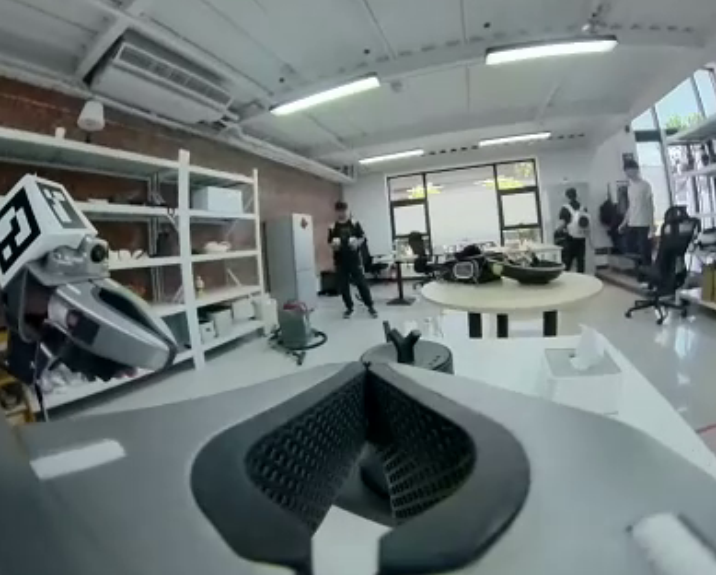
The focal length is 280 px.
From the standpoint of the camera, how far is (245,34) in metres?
1.605

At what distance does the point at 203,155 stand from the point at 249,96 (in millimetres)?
961

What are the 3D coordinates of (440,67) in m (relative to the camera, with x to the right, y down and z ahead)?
(0.778, -2.011, 2.000)

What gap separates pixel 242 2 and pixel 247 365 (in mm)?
3021

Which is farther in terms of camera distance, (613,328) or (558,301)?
(613,328)

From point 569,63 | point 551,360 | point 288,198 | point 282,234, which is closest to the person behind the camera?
point 551,360

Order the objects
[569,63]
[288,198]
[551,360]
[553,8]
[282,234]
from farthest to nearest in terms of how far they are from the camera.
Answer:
[288,198]
[282,234]
[569,63]
[553,8]
[551,360]

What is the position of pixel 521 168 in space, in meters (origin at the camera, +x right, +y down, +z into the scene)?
(3.377, -2.298, 4.795)

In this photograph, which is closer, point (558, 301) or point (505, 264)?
point (558, 301)

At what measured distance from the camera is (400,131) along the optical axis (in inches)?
154.86

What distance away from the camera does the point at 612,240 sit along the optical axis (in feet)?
14.186

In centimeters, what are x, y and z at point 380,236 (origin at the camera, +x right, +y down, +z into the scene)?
(47.1, -106.4, 585.5)

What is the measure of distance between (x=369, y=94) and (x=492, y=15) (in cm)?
173.1

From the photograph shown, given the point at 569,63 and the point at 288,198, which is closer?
the point at 569,63

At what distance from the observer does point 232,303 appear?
10.876 feet

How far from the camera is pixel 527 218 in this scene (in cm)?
500.4

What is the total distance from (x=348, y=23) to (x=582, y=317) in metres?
3.740

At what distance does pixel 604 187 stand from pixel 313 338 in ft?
19.900

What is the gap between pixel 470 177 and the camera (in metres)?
5.137

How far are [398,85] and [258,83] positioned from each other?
1584 millimetres

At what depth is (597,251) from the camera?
14.848ft

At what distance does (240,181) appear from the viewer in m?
2.870

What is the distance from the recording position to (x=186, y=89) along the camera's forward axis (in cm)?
190.1
